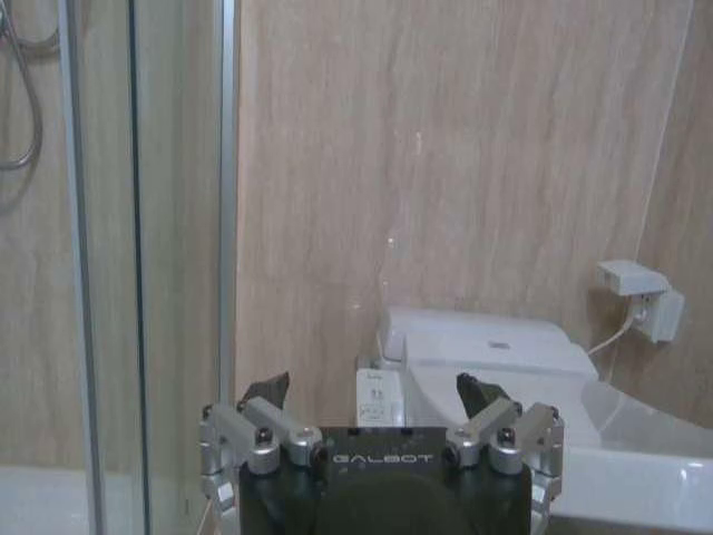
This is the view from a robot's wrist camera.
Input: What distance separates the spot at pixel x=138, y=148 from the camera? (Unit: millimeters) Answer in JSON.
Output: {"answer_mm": 531}
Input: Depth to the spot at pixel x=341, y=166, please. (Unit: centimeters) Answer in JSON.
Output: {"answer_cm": 88.2}
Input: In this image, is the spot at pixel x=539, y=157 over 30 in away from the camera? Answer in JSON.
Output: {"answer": true}
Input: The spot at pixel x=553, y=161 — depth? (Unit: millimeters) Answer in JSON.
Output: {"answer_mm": 912}
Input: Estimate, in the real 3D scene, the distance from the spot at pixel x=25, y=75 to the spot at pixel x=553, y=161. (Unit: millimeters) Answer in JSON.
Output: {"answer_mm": 1243}
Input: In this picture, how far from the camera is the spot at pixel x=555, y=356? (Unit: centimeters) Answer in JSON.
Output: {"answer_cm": 71.6}
